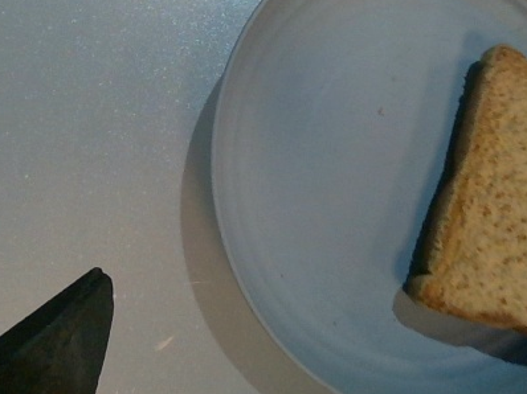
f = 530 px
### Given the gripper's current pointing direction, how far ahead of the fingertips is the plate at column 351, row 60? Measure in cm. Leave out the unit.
13.4

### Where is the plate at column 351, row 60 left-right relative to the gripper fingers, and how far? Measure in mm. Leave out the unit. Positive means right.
21

